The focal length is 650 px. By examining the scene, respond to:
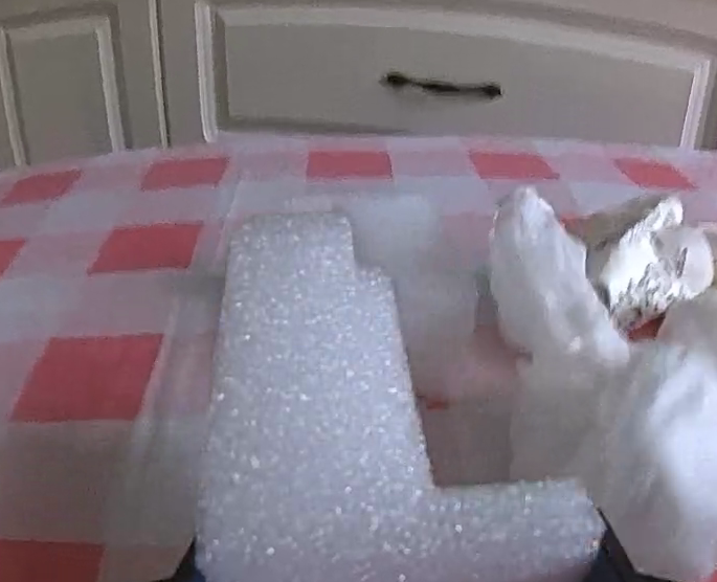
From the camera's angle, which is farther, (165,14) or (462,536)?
(165,14)

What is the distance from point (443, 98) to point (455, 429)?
0.551m

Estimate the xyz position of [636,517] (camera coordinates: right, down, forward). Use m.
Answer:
(0.063, 0.051, 0.131)

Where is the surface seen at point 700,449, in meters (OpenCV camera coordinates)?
(0.078, 0.035, 0.129)

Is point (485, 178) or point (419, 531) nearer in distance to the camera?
point (419, 531)

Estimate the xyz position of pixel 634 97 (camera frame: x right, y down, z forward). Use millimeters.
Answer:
(287, -212, 620)

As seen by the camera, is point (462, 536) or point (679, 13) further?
point (679, 13)

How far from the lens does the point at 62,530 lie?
0.591 feet

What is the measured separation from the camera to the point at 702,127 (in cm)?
60.8

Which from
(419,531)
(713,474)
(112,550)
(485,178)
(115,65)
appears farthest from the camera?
(115,65)

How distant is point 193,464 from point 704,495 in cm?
15.6

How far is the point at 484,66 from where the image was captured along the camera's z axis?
661 mm

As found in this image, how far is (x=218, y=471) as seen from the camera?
0.097 m

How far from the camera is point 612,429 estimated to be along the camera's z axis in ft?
0.446

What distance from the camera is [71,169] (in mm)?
460

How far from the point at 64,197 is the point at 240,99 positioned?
0.405m

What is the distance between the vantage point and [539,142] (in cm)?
49.5

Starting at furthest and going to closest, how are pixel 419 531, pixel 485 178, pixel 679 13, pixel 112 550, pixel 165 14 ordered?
pixel 165 14, pixel 679 13, pixel 485 178, pixel 112 550, pixel 419 531

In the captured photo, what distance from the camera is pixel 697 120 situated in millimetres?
608

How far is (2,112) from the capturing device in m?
0.894

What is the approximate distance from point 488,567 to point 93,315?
241 millimetres

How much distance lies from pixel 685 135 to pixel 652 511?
61.2cm

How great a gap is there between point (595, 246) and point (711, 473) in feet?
0.419
